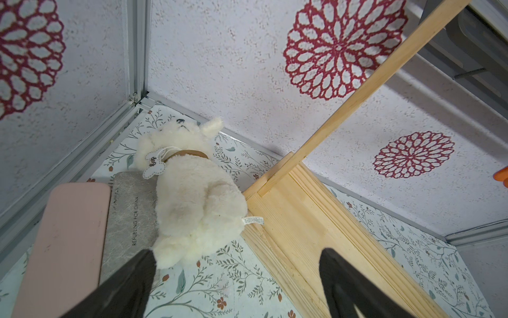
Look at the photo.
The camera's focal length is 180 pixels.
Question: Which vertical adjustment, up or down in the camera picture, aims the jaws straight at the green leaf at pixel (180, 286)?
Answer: Down

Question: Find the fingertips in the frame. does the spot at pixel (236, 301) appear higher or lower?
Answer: Lower

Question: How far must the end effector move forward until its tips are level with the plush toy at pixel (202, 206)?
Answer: 10.8cm

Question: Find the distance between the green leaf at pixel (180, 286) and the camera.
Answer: 25.9cm

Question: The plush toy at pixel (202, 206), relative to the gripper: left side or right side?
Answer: Left

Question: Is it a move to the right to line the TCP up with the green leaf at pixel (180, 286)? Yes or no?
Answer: No

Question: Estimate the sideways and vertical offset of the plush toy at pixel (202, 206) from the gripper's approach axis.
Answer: Left: 4.9cm; down: 6.0cm

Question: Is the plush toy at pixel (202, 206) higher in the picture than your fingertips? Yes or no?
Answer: Yes

